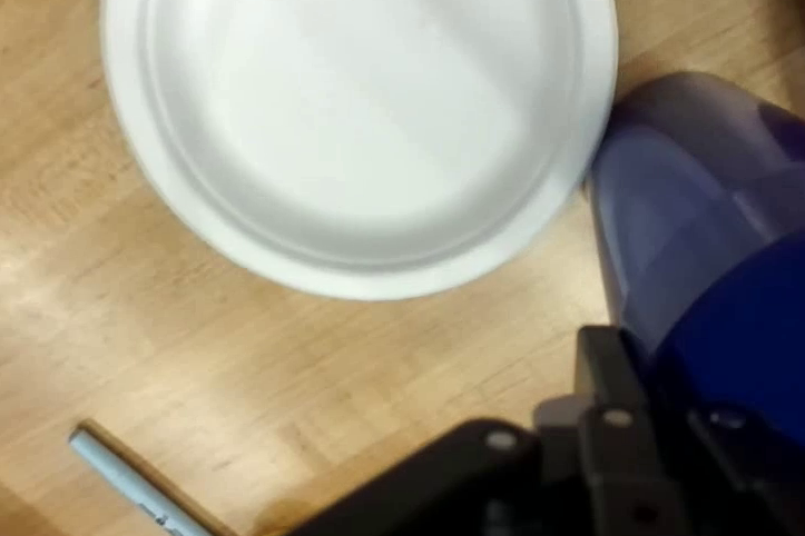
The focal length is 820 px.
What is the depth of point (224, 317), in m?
0.303
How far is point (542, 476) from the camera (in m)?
0.120
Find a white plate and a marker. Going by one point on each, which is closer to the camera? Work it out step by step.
White plate: at (356, 95), depth ≈ 26.1 cm
Marker: at (150, 497), depth ≈ 33.0 cm
Compare the depths: 26.1 < 33.0
Closer to the camera: white plate
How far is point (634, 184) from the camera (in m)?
0.207
